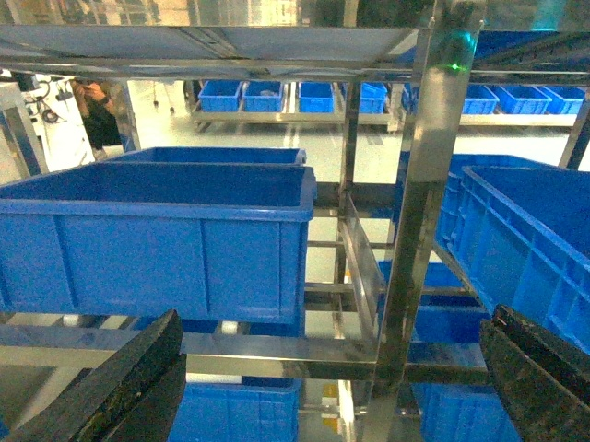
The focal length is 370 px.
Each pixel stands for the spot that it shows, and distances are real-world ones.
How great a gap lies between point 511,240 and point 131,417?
0.527 metres

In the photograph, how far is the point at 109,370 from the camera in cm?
7.6

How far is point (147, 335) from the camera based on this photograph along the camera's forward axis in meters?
0.086

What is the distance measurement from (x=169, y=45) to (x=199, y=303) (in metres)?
0.330

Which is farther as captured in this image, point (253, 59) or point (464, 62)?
point (253, 59)

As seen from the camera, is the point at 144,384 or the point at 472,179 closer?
the point at 144,384

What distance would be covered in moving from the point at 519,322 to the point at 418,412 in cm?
93.3

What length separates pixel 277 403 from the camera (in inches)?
28.37

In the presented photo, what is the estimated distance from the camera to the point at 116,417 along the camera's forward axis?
72mm

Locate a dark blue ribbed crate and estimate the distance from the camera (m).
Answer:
(157, 238), 0.481 m

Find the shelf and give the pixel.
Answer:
(420, 230)

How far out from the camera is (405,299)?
0.411m

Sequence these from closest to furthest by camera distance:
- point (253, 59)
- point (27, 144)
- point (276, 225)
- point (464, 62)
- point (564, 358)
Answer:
1. point (564, 358)
2. point (464, 62)
3. point (276, 225)
4. point (253, 59)
5. point (27, 144)

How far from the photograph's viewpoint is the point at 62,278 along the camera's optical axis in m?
0.515

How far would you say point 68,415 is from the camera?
0.064 metres

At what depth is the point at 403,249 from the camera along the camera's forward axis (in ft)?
1.241

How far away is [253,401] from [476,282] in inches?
18.24

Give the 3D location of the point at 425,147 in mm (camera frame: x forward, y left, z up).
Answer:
(320, -105, 72)

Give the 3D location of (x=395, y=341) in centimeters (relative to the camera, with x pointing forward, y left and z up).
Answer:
(44.4, -11.0, -13.1)
